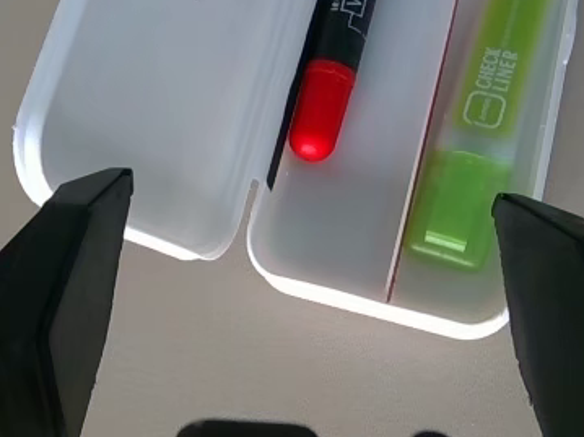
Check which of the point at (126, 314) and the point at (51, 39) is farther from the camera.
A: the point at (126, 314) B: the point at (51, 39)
A: the point at (126, 314)
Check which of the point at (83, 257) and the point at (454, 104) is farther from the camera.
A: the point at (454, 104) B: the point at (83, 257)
A: the point at (454, 104)
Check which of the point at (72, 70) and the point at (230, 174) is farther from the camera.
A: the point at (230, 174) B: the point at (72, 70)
A: the point at (230, 174)
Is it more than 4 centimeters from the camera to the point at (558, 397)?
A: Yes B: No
A: Yes
